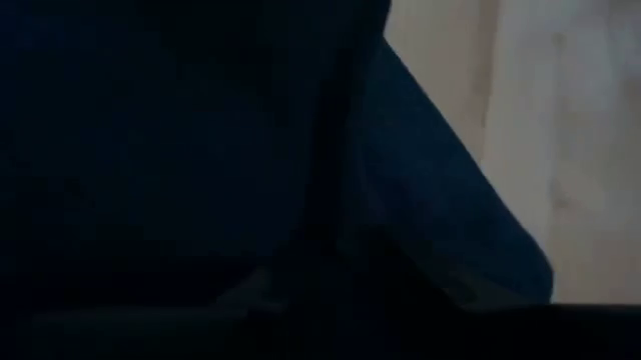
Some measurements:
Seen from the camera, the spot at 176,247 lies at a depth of 0.099 metres.
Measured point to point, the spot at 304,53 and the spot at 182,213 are 0.077 metres apart.
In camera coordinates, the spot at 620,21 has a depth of 0.206 metres.
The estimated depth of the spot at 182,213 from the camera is 0.102 metres.
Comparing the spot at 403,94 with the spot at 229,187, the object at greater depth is the spot at 403,94.
